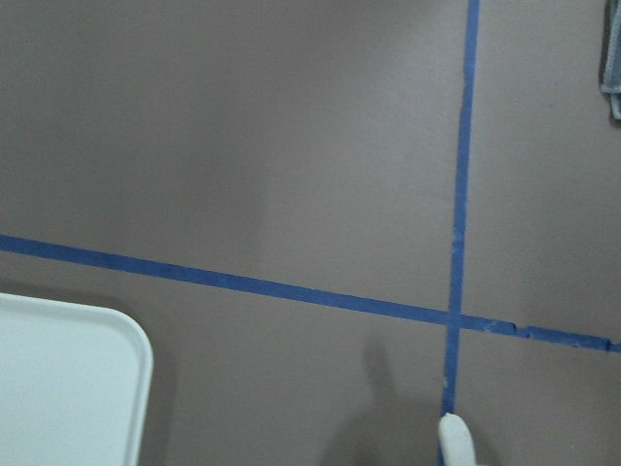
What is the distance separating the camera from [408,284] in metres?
0.33

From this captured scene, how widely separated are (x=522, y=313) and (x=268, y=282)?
7.53 inches

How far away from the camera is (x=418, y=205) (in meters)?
0.34

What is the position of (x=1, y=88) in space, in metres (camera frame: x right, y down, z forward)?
(-0.212, -0.101, 0.308)

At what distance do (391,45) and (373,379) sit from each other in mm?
256

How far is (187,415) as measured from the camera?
0.955ft

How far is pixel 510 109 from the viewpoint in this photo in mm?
365

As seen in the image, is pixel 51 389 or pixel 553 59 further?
pixel 553 59

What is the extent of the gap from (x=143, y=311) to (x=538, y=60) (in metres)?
0.37

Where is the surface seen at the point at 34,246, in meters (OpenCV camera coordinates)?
(-0.181, 0.007, 0.294)

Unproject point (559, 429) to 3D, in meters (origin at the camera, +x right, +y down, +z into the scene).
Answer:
(0.181, 0.141, 0.327)

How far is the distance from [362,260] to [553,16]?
277 mm

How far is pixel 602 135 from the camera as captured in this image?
1.231 ft

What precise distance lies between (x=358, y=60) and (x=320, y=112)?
5.4 cm

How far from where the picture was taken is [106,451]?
27.9cm

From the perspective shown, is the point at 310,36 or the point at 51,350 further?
the point at 310,36

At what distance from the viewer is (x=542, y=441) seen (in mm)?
324

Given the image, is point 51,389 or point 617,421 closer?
point 51,389

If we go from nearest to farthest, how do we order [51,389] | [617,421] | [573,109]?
[51,389] → [617,421] → [573,109]

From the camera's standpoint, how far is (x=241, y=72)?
13.23 inches

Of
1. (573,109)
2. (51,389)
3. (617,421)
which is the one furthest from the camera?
(573,109)

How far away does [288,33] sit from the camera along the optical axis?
0.35 meters

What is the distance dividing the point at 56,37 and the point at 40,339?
8.25 inches
